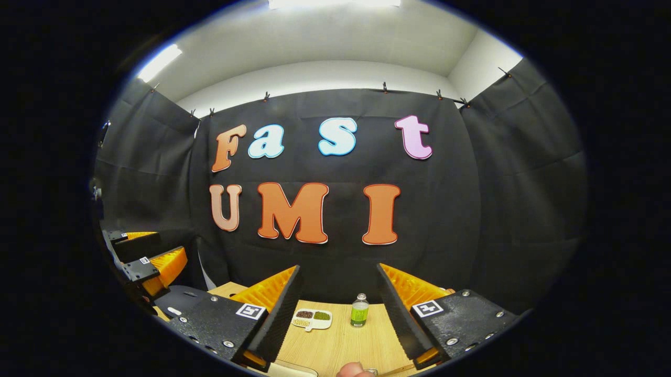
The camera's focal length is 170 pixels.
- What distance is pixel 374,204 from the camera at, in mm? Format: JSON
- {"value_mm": 736}
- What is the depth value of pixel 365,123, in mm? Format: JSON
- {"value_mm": 802}
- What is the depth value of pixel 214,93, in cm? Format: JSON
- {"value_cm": 94.4}
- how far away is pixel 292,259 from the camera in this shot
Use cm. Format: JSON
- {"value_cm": 74.3}
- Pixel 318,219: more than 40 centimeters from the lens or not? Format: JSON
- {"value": true}
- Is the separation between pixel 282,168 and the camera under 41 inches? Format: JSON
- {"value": true}
